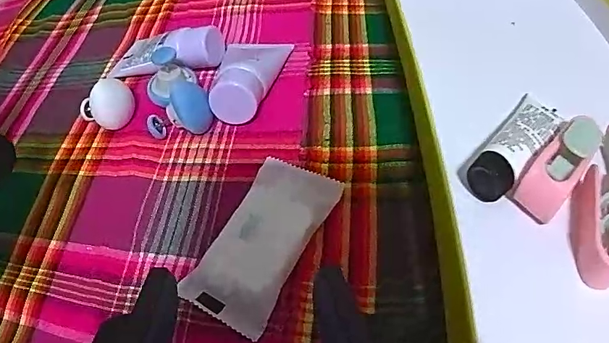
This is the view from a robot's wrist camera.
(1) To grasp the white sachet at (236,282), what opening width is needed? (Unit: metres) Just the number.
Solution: 0.030
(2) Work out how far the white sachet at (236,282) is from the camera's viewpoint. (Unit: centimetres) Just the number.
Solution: 15.4
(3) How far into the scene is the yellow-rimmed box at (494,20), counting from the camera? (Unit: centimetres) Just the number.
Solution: 22.9
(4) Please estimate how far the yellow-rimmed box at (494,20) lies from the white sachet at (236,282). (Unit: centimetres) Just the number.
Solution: 21.3
